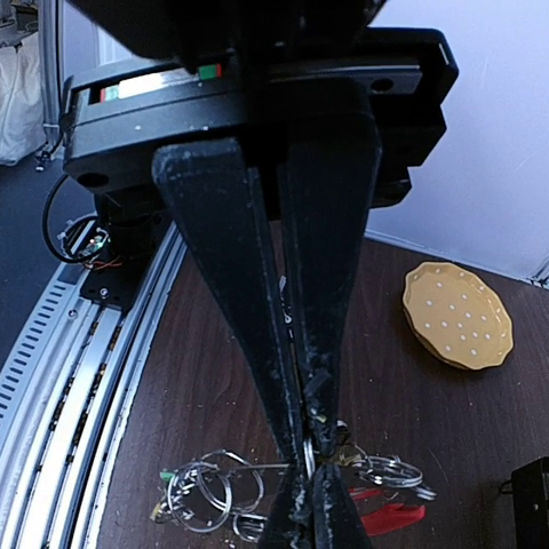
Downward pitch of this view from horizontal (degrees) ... 48
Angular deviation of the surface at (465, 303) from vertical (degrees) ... 88
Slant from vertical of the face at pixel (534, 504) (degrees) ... 1
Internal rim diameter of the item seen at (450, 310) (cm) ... 17.8
